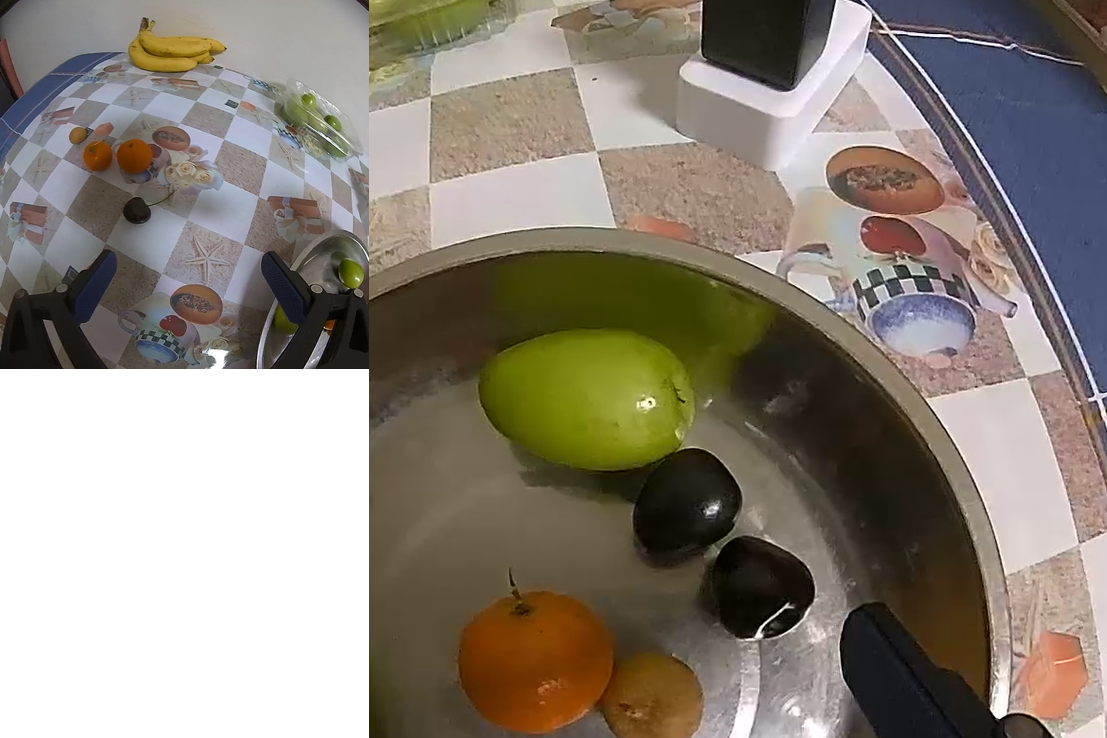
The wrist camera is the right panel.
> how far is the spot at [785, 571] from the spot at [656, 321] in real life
3.0 inches
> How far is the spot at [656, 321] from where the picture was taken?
6.4 inches
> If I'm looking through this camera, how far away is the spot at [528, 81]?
8.9 inches
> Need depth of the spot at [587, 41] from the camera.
9.6 inches
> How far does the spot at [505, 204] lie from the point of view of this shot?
7.7 inches
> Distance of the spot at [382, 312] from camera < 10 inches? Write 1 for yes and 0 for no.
1
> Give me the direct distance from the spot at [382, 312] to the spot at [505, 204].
2.9 inches
